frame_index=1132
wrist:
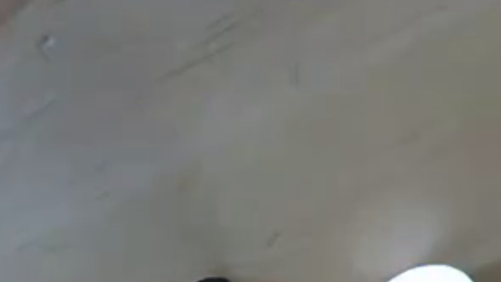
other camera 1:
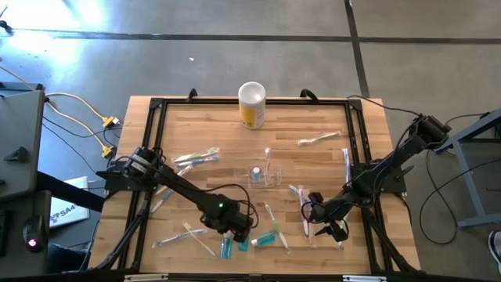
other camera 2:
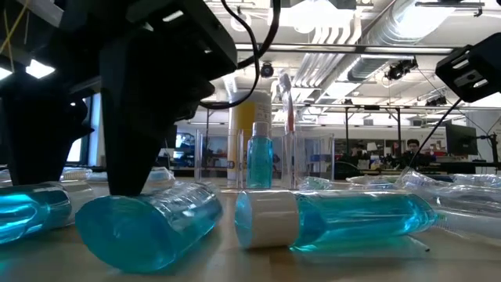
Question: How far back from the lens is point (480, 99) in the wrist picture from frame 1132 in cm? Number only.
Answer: 8.7

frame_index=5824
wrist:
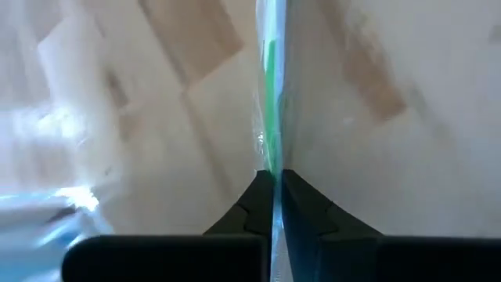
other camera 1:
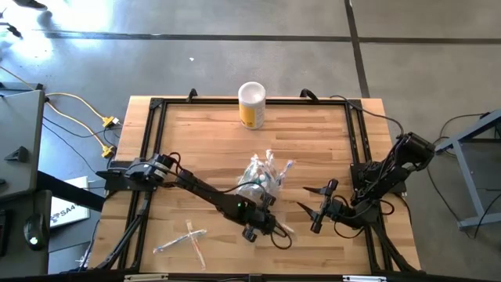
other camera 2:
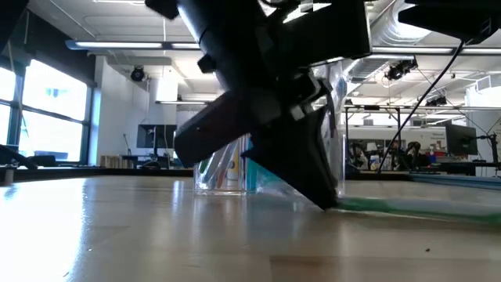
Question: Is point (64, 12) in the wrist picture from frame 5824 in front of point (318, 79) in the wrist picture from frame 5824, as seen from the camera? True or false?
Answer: false

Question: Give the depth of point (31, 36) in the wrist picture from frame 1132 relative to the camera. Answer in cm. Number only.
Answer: 8.7

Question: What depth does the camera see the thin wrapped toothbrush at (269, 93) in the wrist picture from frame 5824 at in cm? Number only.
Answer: 11.4

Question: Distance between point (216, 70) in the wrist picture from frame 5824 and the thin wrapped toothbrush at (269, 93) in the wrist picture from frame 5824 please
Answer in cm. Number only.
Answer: 3.1

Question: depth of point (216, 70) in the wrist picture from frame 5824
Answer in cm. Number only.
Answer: 12.5

